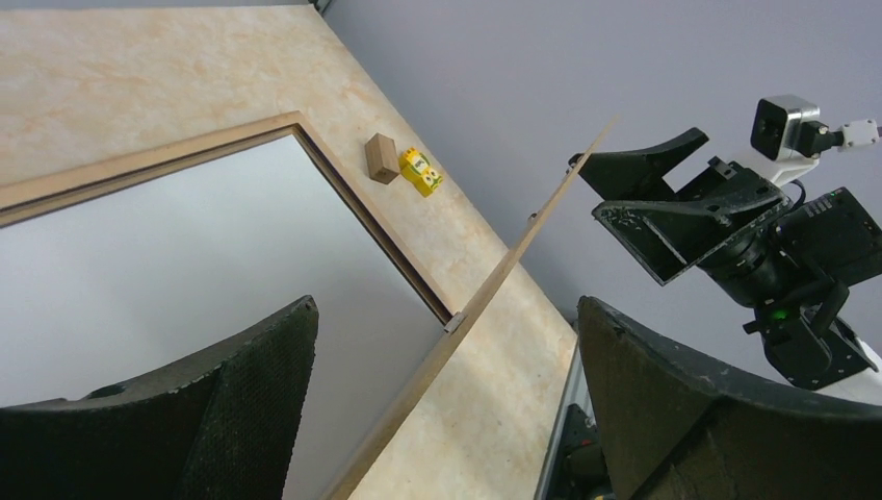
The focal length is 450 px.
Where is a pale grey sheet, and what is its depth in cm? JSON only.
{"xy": [188, 271], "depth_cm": 38.0}
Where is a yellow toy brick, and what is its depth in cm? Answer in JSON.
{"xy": [421, 172], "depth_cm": 65.9}
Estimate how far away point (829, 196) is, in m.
0.361
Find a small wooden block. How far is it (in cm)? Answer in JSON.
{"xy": [382, 157], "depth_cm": 59.6}
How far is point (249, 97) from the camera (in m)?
0.520
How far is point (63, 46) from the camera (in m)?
0.397
